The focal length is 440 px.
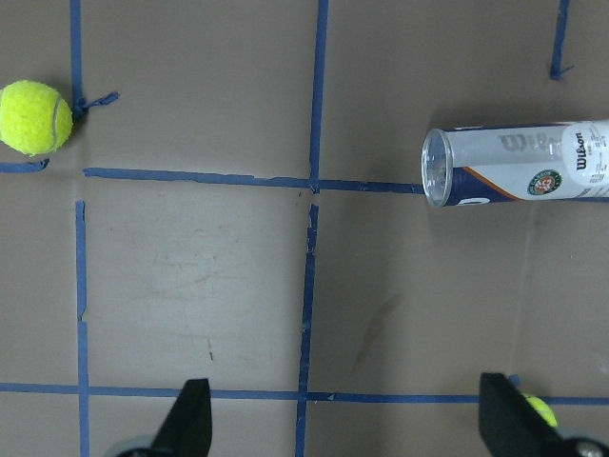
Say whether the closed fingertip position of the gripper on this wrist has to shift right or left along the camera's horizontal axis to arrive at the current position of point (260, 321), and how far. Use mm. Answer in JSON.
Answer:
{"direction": "left", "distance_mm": 65}

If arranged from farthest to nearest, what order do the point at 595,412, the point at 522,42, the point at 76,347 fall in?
1. the point at 595,412
2. the point at 76,347
3. the point at 522,42

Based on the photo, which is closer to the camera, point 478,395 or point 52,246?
point 52,246

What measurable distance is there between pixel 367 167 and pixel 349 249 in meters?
0.090

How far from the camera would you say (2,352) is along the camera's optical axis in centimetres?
47.5

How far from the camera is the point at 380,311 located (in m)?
0.487

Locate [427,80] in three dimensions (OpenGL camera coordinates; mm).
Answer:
(122, 151, -450)

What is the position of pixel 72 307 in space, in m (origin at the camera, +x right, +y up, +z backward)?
(-0.252, -0.085, -0.470)

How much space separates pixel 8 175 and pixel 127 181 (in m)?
0.120

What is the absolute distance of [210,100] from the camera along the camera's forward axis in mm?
443

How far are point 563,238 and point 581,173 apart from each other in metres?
0.108

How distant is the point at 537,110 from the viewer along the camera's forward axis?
461 mm

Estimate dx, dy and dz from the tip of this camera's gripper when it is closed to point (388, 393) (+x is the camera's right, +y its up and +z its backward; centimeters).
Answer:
(8.0, -13.1, -34.2)

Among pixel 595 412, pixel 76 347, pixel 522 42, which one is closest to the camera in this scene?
pixel 522 42

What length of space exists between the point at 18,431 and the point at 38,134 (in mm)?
338

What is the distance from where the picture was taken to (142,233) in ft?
1.514

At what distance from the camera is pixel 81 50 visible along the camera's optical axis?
430 mm

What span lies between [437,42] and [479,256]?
0.229 m

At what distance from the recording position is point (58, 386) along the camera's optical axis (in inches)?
19.04

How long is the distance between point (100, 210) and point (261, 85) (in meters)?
0.210

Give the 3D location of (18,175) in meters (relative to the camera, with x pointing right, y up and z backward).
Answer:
(-0.295, 0.053, -0.446)

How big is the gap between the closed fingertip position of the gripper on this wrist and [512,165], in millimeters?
313

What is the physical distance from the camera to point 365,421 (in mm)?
507

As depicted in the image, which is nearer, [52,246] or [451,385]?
[52,246]

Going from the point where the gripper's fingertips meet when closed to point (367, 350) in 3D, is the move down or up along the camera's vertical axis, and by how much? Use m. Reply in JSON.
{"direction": "down", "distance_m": 0.079}

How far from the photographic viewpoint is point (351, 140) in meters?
0.456

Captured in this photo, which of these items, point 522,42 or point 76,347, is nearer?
point 522,42
